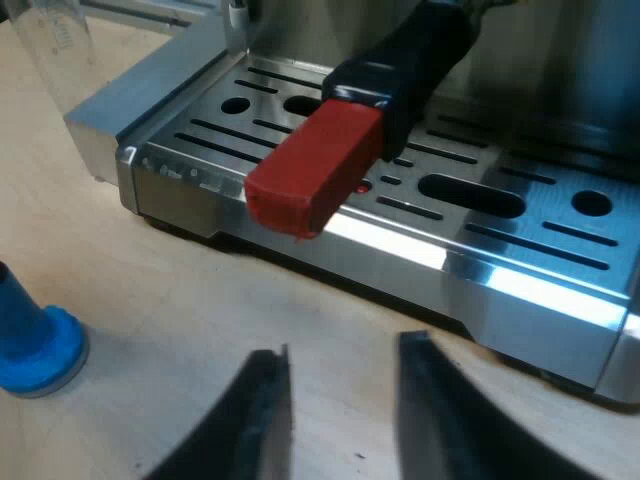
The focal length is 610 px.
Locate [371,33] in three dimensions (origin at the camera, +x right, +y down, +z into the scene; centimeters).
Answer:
(2.6, -13.3, 37.4)

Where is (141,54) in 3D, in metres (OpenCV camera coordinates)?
(-0.171, -0.179, 0.561)

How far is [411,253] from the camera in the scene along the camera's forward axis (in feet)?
0.973

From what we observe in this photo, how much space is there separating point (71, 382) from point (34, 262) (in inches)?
4.07

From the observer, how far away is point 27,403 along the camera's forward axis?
1.048 feet

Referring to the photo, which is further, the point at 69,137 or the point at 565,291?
the point at 69,137

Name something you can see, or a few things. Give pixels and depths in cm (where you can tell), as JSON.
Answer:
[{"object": "clear measuring glass", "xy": [55, 40]}, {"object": "drip tray", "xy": [500, 290], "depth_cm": 27.8}, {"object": "blue tamper", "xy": [35, 340], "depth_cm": 31.3}]

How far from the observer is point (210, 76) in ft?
1.402

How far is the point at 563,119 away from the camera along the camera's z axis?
0.346m

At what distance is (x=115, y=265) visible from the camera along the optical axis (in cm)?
38.2

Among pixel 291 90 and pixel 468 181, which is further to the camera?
pixel 291 90

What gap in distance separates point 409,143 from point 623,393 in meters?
0.168

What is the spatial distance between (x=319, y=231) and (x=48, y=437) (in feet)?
0.713

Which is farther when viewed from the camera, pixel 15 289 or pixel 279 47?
pixel 279 47

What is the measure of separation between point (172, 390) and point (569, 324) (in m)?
0.196

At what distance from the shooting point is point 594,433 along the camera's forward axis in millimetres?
281

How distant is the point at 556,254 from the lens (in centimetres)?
28.6

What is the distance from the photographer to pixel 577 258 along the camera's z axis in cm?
28.2
